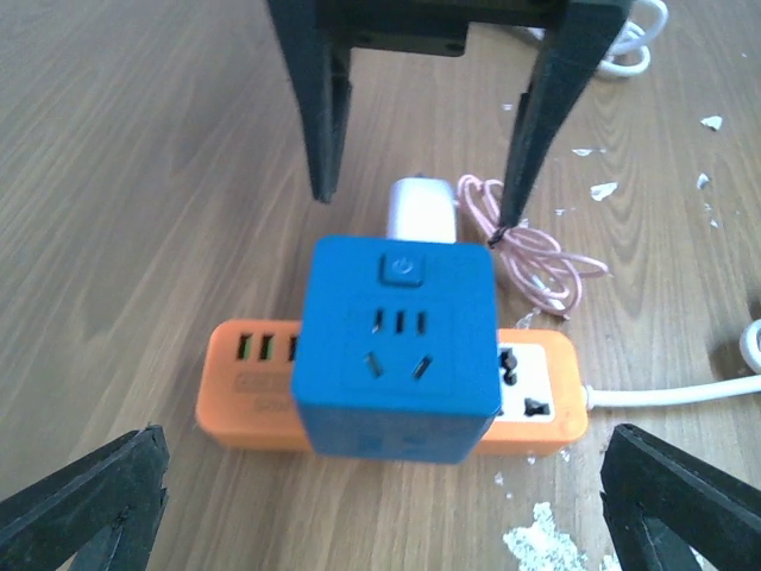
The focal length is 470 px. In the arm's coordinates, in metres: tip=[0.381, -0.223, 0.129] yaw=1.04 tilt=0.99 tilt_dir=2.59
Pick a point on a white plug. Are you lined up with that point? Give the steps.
White plug: pixel (421, 211)
Going straight down, the gripper lands at: (373, 516)
Error right in the image ~ 0.017 m
Error up in the image ~ 0.099 m
Image right, in the arm's axes = (cos(yaw), sin(yaw)) = (cos(1.04), sin(1.04)) = (0.506, 0.862)
Image up, in the arm's axes = (-sin(yaw), cos(yaw)) = (-0.862, 0.506)
Move = error right * image right + error up * image up = 0.017 * (0.506, 0.862) + 0.099 * (-0.862, 0.506) = (-0.077, 0.065) m
Goal = tip + move = (0.381, -0.223) + (-0.077, 0.065) = (0.304, -0.158) m
Length of the move = sqrt((-0.077)**2 + 0.065**2) = 0.101 m
Lined up (within 0.02 m)? 0.101 >= 0.02, so no
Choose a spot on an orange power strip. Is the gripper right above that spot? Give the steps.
Orange power strip: pixel (244, 407)
Going straight down, the gripper lands at: (373, 516)
Error right in the image ~ -0.052 m
Error up in the image ~ 0.037 m
Image right, in the arm's axes = (cos(yaw), sin(yaw)) = (cos(1.04), sin(1.04)) = (0.506, 0.862)
Image up, in the arm's axes = (-sin(yaw), cos(yaw)) = (-0.862, 0.506)
Move = error right * image right + error up * image up = -0.052 * (0.506, 0.862) + 0.037 * (-0.862, 0.506) = (-0.058, -0.026) m
Goal = tip + move = (0.381, -0.223) + (-0.058, -0.026) = (0.323, -0.249) m
Length of the move = sqrt((-0.058)**2 + (-0.026)**2) = 0.064 m
Lined up (within 0.02 m)? 0.064 >= 0.02, so no
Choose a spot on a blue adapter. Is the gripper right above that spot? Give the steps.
Blue adapter: pixel (397, 368)
Going straight down, the gripper lands at: (373, 516)
Error right in the image ~ 0.006 m
Error up in the image ~ 0.030 m
Image right, in the arm's axes = (cos(yaw), sin(yaw)) = (cos(1.04), sin(1.04)) = (0.506, 0.862)
Image up, in the arm's axes = (-sin(yaw), cos(yaw)) = (-0.862, 0.506)
Move = error right * image right + error up * image up = 0.006 * (0.506, 0.862) + 0.030 * (-0.862, 0.506) = (-0.023, 0.020) m
Goal = tip + move = (0.381, -0.223) + (-0.023, 0.020) = (0.358, -0.203) m
Length of the move = sqrt((-0.023)**2 + 0.020**2) = 0.030 m
Lined up (within 0.02 m)? 0.030 >= 0.02, so no
